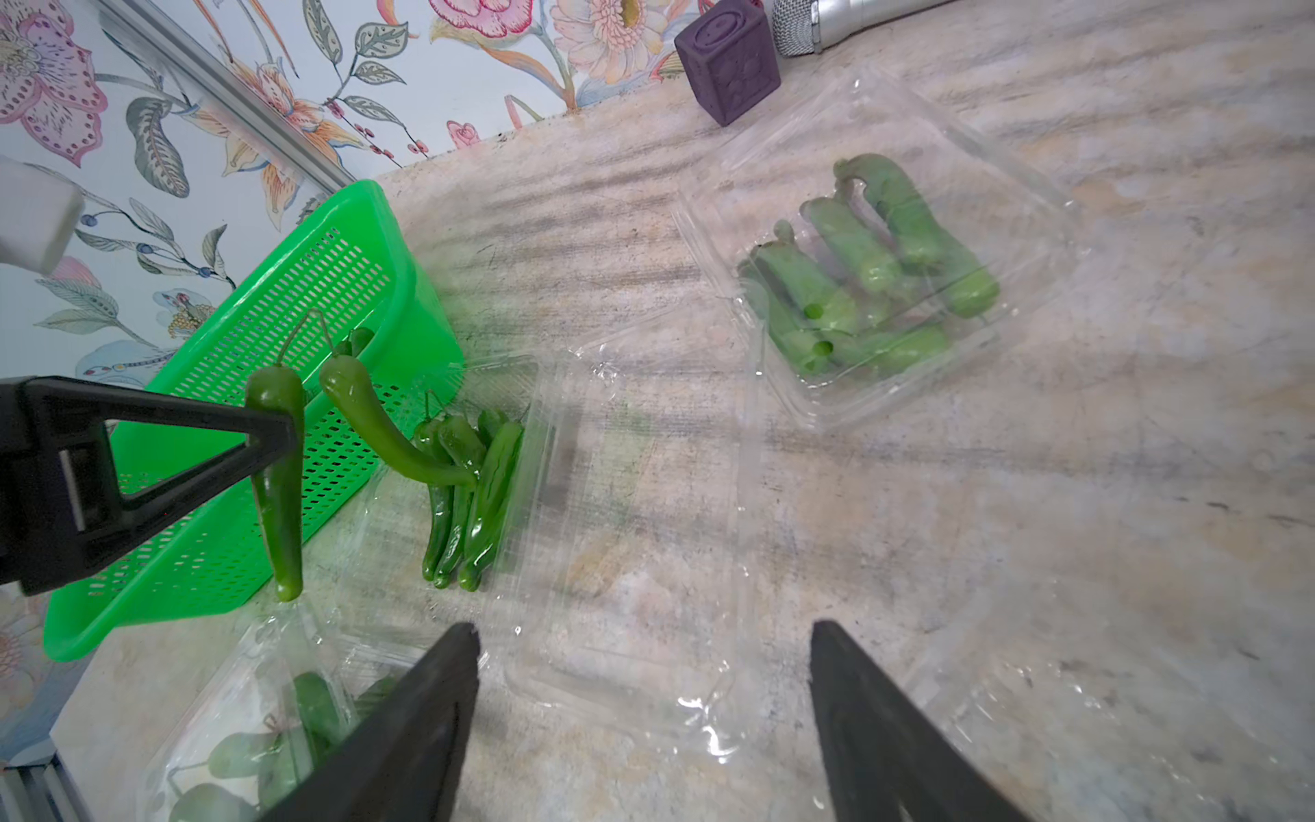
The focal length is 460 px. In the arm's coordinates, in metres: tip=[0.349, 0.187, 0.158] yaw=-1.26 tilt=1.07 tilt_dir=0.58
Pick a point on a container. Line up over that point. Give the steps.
Container: pixel (933, 283)
Where the gripper would land: (787, 677)
Gap right in the picture: about 0.100 m
Gap up in the picture: about 0.151 m
Picture right, in the arm's axes = (cos(yaw), sin(yaw)) = (cos(-1.26), sin(-1.26)) = (0.306, -0.952)
Picture up, in the arm's axes = (-sin(yaw), cos(yaw)) = (0.952, 0.306)
Move = gap right * picture right + gap up * picture up = 0.100 * (0.306, -0.952) + 0.151 * (0.952, 0.306) = (0.174, -0.049) m
Goal = tip + move = (0.349, 0.187) + (0.174, -0.049) = (0.523, 0.138) m
Distance to move = sqrt(0.174^2 + (-0.049)^2) = 0.181 m
Already lined up (within 0.02 m)? 0.181 >= 0.02, so no
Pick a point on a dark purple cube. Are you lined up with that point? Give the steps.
Dark purple cube: pixel (723, 44)
Where the gripper would land: (787, 677)
Gap right in the picture: about 0.026 m (as if seen from straight overhead; perspective puts the point's pixel left of the landing spot)
Gap up in the picture: about 0.382 m
Picture right, in the arm's axes = (cos(yaw), sin(yaw)) = (cos(-1.26), sin(-1.26)) = (0.306, -0.952)
Picture up, in the arm's axes = (-sin(yaw), cos(yaw)) = (0.952, 0.306)
Move = gap right * picture right + gap up * picture up = 0.026 * (0.306, -0.952) + 0.382 * (0.952, 0.306) = (0.372, 0.092) m
Goal = tip + move = (0.349, 0.187) + (0.372, 0.092) = (0.721, 0.279) m
Distance to move = sqrt(0.372^2 + 0.092^2) = 0.383 m
Lined up (within 0.02 m)? 0.383 >= 0.02, so no
